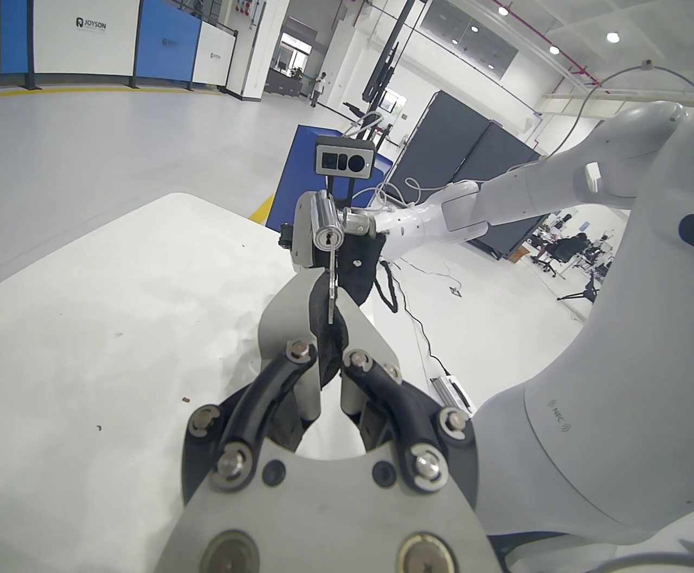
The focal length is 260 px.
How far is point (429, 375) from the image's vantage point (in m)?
1.54

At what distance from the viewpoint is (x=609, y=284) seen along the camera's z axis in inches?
10.90

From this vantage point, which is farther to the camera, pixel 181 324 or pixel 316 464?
pixel 181 324

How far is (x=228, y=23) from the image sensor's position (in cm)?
430.9

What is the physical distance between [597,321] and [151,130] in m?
3.48

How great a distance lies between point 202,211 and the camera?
0.67 meters

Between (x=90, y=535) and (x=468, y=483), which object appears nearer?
(x=468, y=483)

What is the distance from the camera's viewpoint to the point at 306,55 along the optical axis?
582.3 centimetres

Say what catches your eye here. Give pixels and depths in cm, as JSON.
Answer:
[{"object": "key", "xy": [331, 282], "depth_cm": 13.2}, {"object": "lock", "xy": [325, 228], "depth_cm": 16.2}]

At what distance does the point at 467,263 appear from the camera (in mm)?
3539

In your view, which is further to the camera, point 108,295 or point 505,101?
point 505,101

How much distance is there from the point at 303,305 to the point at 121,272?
0.47 metres

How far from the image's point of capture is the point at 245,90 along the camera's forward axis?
15.926 ft

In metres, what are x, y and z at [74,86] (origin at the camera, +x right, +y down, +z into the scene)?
(-2.791, -2.218, 2.470)

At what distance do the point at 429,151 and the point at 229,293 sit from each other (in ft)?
11.89

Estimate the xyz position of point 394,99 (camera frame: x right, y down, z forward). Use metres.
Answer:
(1.407, -4.307, 5.656)

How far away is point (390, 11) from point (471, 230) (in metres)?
7.58

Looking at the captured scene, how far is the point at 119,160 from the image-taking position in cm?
185.8
